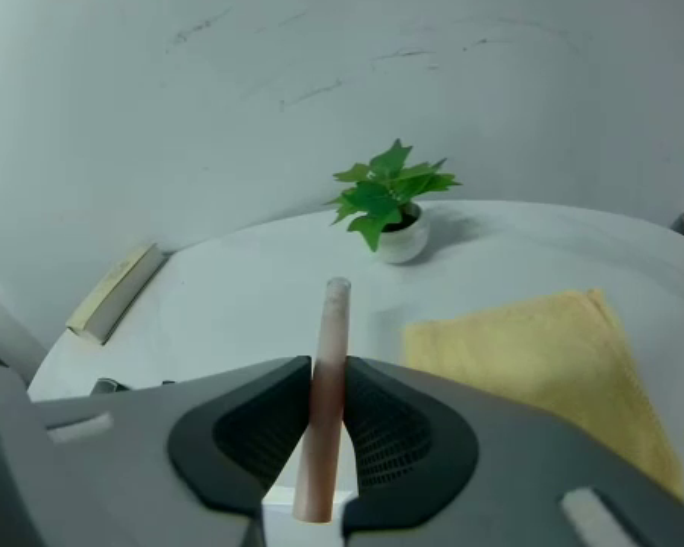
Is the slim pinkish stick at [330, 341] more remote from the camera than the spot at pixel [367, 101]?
no

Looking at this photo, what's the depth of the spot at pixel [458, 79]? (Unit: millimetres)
234 millimetres

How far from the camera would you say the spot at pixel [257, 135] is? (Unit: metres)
0.285 metres

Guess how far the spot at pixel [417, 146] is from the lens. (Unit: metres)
0.301 metres

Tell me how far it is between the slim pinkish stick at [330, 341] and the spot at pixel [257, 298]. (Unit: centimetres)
15.0 centimetres

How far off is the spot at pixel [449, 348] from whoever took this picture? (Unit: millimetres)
141 millimetres

